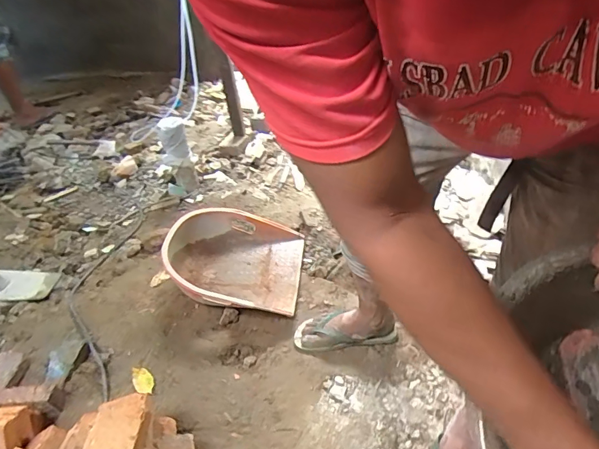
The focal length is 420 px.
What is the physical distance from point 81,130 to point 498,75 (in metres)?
2.591

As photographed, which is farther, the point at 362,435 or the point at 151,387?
the point at 151,387

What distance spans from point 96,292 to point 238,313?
1.684 feet

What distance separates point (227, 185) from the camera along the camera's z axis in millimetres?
1833

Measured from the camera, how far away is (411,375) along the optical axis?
105.9 cm

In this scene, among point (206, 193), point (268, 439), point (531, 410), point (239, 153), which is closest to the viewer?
point (531, 410)

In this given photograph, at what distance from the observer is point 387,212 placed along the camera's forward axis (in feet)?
1.089

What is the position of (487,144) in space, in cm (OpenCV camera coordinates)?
(16.6, -7.1, 36.9)

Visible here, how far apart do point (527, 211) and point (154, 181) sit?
1.671 metres

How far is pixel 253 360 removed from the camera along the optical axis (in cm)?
111.9

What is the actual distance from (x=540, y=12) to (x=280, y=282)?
1153 mm

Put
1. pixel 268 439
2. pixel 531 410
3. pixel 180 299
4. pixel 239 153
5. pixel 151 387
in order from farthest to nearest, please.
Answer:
pixel 239 153, pixel 180 299, pixel 151 387, pixel 268 439, pixel 531 410

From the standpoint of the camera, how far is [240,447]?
0.935 meters

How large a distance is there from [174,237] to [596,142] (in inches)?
43.18

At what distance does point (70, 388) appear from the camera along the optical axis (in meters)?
1.101

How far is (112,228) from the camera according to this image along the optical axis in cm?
169.0

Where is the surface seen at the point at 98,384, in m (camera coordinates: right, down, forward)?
(-0.541, 0.432, 1.137)

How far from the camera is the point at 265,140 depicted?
207.1 centimetres

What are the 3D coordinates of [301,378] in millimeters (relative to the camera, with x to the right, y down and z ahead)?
(4, 386, 1058)

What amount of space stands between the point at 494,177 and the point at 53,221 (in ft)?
5.948

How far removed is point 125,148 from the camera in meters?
2.156

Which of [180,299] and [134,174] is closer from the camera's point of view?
[180,299]
